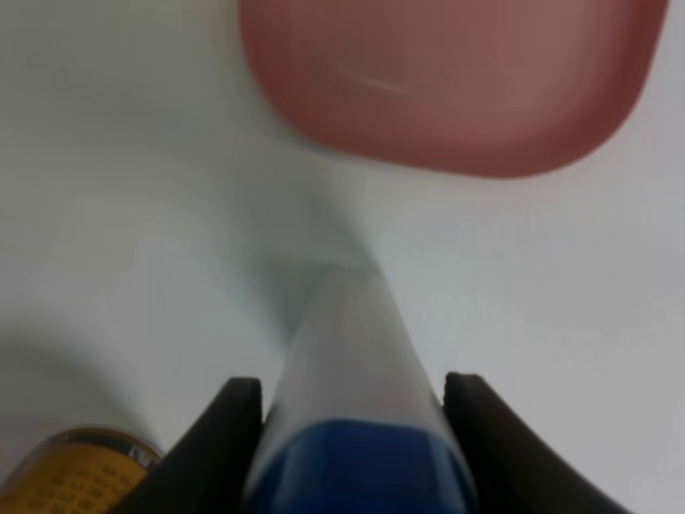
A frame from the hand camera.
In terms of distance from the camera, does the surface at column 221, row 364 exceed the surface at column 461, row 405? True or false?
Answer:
True
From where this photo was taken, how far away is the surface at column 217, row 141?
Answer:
Around 22.8 centimetres
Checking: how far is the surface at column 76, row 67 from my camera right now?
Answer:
Around 22.3 centimetres
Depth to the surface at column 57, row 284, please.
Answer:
Around 23.4 centimetres
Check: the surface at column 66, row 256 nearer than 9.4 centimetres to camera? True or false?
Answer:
False
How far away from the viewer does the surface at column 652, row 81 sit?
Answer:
Around 22.8 centimetres
